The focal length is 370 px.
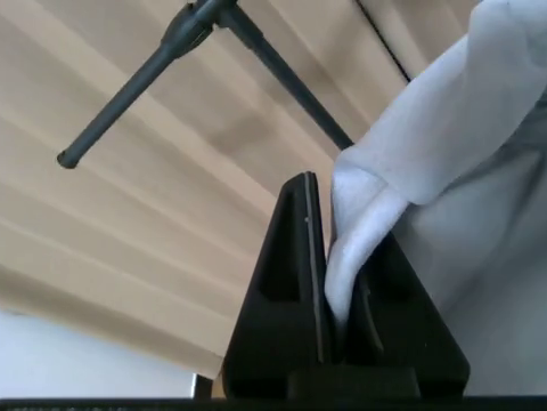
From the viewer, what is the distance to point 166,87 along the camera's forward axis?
684 mm

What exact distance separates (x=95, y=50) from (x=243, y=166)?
34.4cm

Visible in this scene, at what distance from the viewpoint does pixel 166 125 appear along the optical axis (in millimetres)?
742

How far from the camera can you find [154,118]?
0.730m

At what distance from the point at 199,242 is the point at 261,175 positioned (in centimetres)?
28.9

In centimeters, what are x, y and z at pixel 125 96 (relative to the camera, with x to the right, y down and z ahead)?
(-16.0, -11.9, 41.2)

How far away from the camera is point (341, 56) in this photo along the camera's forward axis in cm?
63.2

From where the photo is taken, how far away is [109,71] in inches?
25.68

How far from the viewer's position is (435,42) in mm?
651

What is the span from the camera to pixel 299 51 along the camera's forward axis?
2.102ft

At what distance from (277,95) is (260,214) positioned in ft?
1.079

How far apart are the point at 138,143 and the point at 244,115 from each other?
23.6 cm

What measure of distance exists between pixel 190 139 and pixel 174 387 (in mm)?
1196

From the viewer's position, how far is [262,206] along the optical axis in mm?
913

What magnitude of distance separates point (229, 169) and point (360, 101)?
12.41 inches

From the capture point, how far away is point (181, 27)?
35.5 cm

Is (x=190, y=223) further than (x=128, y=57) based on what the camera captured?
Yes

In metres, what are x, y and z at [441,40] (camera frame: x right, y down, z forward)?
(0.304, -0.298, 0.651)

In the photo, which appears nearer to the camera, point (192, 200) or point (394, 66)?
point (394, 66)

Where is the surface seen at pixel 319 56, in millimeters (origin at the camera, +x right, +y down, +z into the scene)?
(81, -259, 640)
